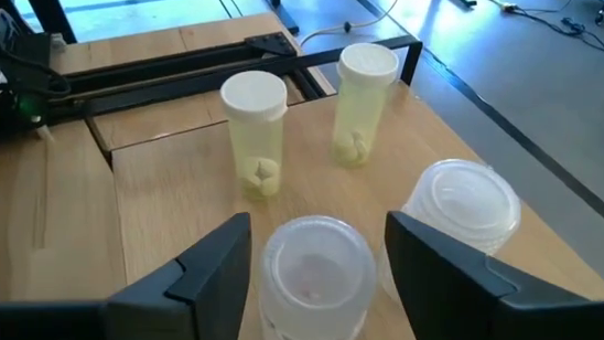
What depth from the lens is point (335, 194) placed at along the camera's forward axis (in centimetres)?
19.1

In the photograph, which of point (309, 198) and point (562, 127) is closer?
point (309, 198)

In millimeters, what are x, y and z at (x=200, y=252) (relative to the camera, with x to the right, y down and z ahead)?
(-22, 18, 76)

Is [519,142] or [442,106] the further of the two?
[442,106]

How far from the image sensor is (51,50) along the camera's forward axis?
0.48 m

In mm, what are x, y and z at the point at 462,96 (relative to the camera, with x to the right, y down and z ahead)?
(865, -397, 1944)

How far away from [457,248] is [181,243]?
0.13 m

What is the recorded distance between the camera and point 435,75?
2061 millimetres

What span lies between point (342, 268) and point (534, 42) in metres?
2.85

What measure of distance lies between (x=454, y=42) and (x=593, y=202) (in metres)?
1.26

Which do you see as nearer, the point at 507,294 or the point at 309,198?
the point at 507,294

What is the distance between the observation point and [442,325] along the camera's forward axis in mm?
76

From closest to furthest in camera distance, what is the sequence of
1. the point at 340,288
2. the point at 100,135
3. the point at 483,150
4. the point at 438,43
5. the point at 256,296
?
1. the point at 340,288
2. the point at 256,296
3. the point at 100,135
4. the point at 483,150
5. the point at 438,43

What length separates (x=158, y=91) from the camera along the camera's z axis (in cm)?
45.1

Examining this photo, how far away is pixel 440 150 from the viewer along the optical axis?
21.8 centimetres

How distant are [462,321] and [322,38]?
7.720ft

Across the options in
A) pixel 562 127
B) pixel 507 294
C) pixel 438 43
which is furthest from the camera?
pixel 438 43

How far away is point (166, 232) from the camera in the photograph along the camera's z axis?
0.17 meters

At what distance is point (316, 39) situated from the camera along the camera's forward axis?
7.393 ft

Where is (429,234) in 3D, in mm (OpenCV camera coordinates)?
(31, 16, 88)

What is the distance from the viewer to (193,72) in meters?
0.49

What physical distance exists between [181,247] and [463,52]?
2.46m

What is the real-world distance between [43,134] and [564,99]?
235.4 centimetres
